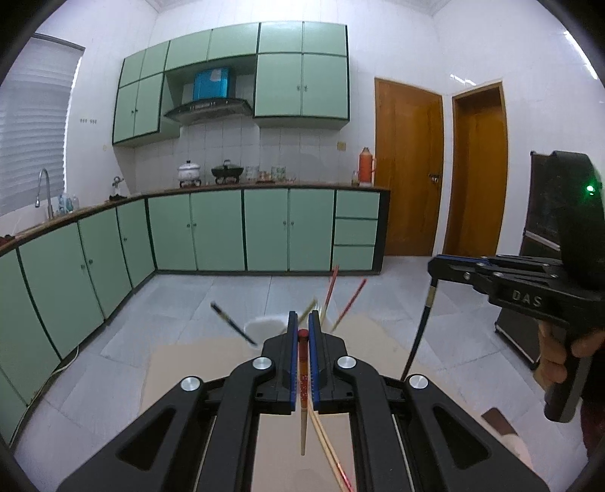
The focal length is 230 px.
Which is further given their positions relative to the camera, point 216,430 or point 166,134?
point 166,134

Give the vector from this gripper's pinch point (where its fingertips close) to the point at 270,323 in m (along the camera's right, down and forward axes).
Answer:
(-0.057, 0.080, 0.264)

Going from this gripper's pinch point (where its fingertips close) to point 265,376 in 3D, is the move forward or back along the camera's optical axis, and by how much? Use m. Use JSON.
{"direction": "back", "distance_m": 0.056}

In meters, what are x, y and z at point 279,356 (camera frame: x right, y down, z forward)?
(-0.009, 0.040, 0.088)

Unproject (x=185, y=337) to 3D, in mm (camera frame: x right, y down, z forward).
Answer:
(-693, 469, 1189)

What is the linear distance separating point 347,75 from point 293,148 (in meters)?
0.909

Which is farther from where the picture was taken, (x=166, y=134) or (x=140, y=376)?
(x=166, y=134)

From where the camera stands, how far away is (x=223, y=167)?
180.5cm

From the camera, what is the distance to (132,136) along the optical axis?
154.4 centimetres

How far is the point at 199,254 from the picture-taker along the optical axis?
1.898 metres

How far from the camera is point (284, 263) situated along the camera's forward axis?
6.405 feet

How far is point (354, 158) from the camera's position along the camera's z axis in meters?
2.161

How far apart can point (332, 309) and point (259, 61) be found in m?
2.074

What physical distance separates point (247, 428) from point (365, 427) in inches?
1.29

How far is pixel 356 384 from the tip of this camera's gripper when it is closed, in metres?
0.066

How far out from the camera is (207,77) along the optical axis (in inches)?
60.31

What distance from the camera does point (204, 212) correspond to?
5.800ft

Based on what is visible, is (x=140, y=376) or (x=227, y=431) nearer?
(x=227, y=431)

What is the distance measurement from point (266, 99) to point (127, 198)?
1.390m

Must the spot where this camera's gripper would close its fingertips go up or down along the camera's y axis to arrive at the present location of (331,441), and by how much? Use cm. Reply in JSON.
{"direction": "down", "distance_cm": 25.0}

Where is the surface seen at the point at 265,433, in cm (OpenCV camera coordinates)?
(-5.9, 27.8, 28.6)

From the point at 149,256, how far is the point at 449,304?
8.586 feet

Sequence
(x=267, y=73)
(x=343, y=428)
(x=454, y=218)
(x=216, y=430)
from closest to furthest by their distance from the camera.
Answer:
(x=216, y=430) → (x=343, y=428) → (x=267, y=73) → (x=454, y=218)

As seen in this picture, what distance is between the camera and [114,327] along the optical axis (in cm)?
113.5

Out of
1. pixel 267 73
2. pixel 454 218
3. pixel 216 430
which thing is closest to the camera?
pixel 216 430

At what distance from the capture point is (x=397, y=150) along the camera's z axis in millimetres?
2137

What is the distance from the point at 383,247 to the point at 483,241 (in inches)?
46.24
